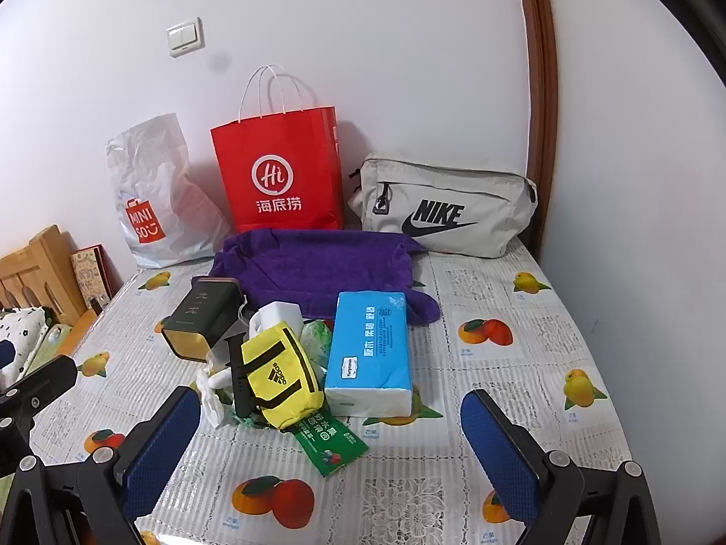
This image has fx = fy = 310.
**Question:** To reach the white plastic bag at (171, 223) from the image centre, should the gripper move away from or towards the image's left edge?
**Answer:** towards

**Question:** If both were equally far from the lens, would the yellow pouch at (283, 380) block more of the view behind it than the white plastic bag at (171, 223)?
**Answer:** no

